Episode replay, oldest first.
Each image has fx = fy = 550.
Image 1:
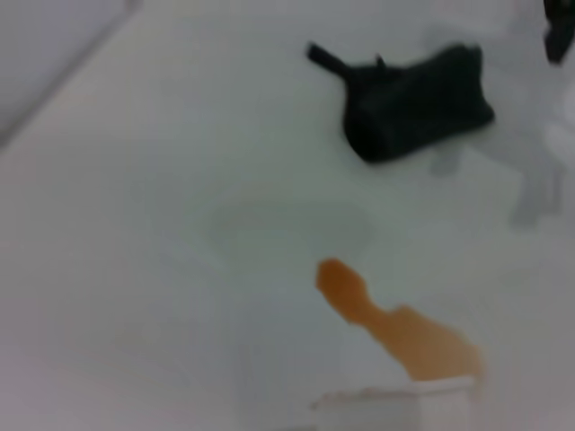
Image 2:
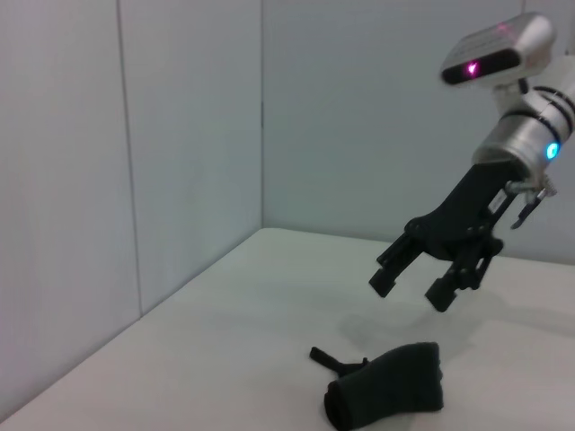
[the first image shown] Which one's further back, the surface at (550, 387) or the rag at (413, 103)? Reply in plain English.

The farther one is the rag at (413, 103).

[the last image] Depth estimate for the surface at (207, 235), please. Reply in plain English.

That's 80.7 centimeters.

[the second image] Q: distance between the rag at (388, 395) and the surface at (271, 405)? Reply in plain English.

Roughly 10.7 centimeters in a straight line.

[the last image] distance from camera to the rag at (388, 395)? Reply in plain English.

That's 49.2 centimeters.

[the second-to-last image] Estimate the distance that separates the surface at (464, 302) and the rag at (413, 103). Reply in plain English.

It's about 15.1 centimeters.

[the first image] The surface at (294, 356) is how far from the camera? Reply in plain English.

29.5 centimeters or so.

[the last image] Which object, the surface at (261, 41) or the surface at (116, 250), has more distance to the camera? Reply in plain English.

I'd go with the surface at (261, 41).

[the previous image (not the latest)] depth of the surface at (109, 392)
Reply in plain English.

Roughly 28.0 centimeters from the viewpoint.

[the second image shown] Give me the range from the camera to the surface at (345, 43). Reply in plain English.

Roughly 87.4 centimeters.

